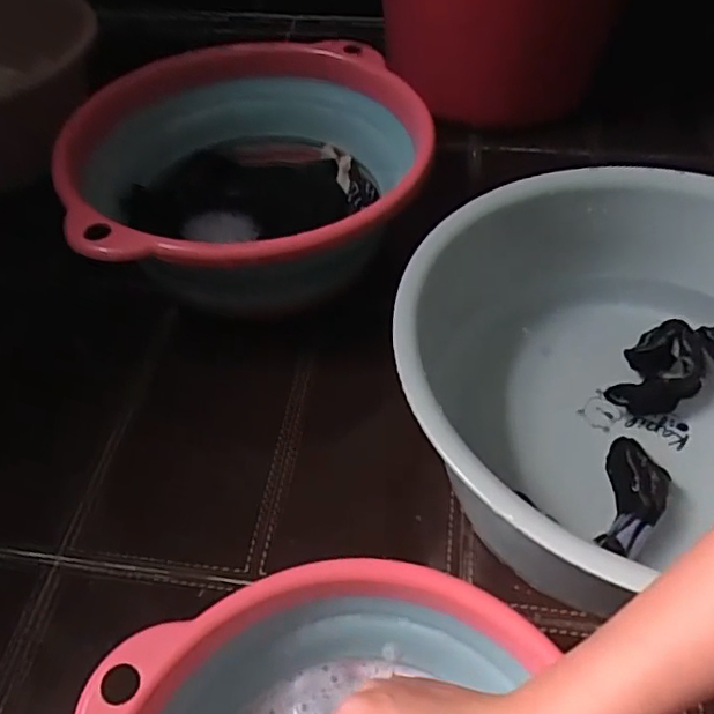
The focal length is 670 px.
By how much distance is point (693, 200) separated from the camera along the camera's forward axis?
569 mm

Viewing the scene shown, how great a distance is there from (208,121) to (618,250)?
467 millimetres

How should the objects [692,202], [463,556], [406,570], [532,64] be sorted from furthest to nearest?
1. [532,64]
2. [692,202]
3. [463,556]
4. [406,570]

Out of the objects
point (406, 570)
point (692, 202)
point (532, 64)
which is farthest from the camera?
point (532, 64)

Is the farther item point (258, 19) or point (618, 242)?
point (258, 19)

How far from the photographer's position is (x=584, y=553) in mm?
354

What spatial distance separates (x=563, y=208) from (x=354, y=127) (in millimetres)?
290

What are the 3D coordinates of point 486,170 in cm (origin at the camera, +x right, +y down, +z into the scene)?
(15.2, -21.9, 78.9)

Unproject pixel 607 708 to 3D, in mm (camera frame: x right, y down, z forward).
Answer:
(102, 144, 275)

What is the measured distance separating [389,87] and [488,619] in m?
0.552

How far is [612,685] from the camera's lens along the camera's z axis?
0.277 metres

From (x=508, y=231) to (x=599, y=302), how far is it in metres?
0.118

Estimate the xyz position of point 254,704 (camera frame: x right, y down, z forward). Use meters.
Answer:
(-0.063, 0.213, 0.413)

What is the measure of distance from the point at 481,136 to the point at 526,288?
0.334 metres

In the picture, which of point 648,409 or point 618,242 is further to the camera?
point 618,242

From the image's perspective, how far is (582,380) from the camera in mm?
580

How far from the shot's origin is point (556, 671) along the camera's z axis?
29.3 centimetres

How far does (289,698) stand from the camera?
41.9cm

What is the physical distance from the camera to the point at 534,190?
56.9cm

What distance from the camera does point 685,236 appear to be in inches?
22.91

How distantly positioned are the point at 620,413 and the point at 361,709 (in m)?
0.353

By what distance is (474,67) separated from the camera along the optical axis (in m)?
1.053

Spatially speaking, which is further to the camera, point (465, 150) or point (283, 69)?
point (465, 150)
